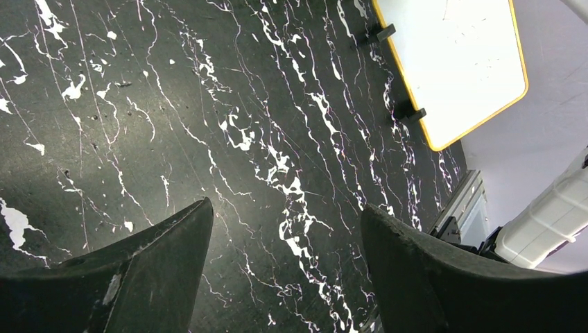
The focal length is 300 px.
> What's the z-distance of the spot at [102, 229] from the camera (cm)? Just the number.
22.9
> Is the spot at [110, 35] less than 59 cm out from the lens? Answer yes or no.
yes
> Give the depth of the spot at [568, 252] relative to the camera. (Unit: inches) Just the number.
27.4
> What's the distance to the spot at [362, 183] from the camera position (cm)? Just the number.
44.4
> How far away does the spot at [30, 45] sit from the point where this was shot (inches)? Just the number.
8.1
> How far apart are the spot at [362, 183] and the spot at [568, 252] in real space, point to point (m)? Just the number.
0.629
